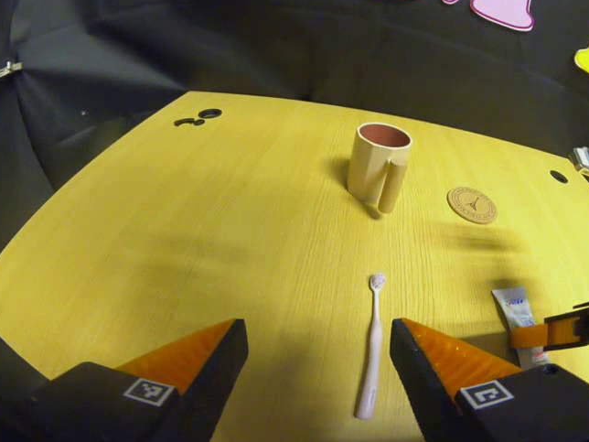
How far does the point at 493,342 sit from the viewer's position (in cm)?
22.9

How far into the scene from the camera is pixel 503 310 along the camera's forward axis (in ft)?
0.83

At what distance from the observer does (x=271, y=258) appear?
0.31 meters

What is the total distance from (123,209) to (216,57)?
0.44 meters

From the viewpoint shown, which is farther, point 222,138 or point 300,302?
point 222,138

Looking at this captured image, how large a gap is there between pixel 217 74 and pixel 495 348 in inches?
29.27

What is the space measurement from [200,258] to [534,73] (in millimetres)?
712

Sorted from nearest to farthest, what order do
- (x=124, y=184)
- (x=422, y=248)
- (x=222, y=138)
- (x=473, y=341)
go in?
(x=473, y=341), (x=422, y=248), (x=124, y=184), (x=222, y=138)

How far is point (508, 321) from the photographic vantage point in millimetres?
240

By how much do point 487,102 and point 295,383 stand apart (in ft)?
2.12

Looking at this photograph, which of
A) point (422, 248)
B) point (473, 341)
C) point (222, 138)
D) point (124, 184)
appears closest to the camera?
point (473, 341)

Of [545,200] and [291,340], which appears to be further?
[545,200]

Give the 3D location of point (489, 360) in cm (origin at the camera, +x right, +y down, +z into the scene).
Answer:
(8.0, 7.0, 9.1)

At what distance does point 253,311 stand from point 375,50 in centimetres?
54.2

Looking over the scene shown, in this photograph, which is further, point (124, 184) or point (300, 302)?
point (124, 184)

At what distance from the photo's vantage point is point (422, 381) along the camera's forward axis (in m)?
0.09

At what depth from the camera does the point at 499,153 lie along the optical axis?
0.50 metres

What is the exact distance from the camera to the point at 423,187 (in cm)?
41.8

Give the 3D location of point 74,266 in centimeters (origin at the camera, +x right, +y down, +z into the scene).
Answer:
(-26.4, 6.9, 27.5)

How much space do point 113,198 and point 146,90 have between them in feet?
1.35

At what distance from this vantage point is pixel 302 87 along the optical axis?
0.58 metres

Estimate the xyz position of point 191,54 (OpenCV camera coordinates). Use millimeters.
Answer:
(-244, -416, 532)

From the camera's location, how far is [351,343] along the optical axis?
0.24 metres
